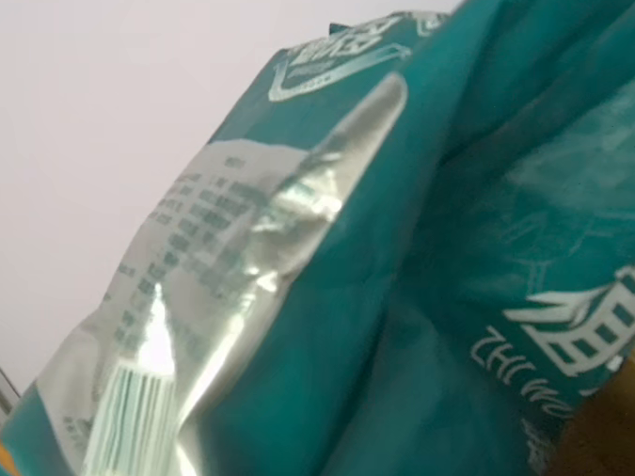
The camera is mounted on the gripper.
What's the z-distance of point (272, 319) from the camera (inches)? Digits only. 3.7
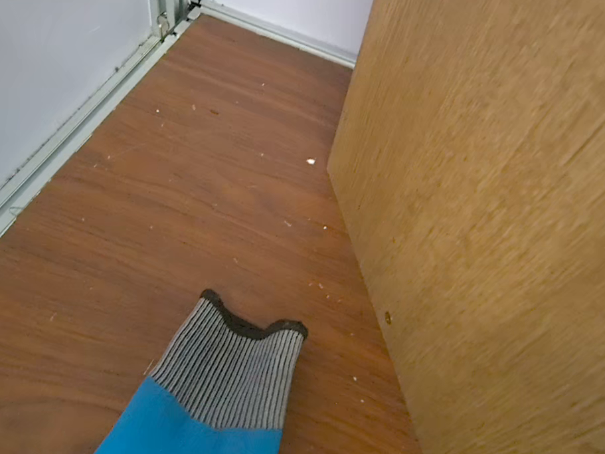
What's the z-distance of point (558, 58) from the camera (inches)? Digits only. 5.8
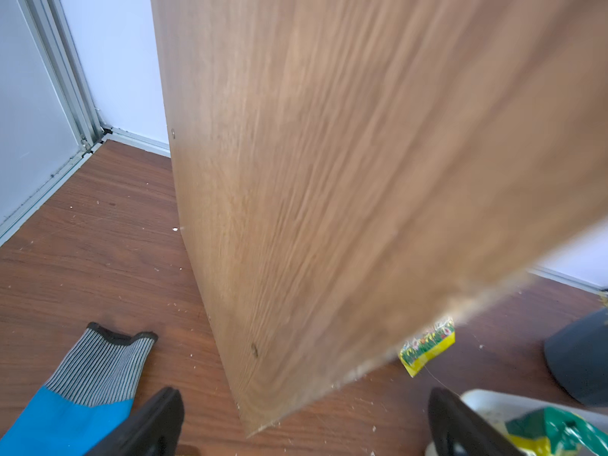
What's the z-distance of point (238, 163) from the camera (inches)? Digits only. 4.3
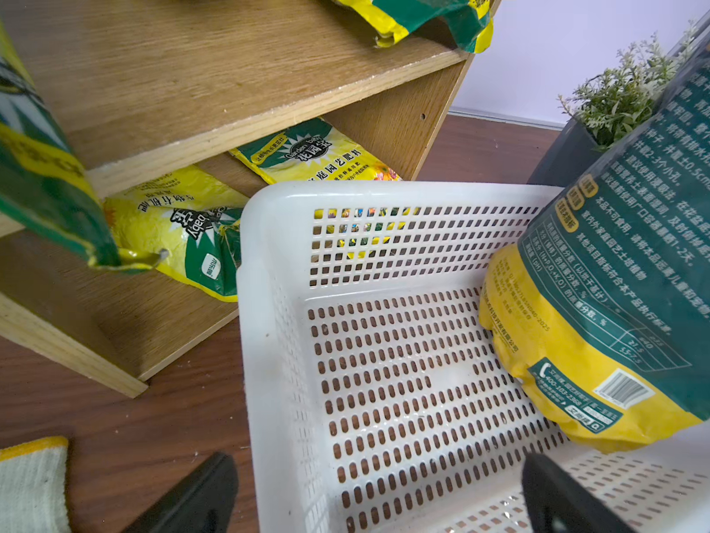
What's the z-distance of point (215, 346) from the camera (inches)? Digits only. 9.8
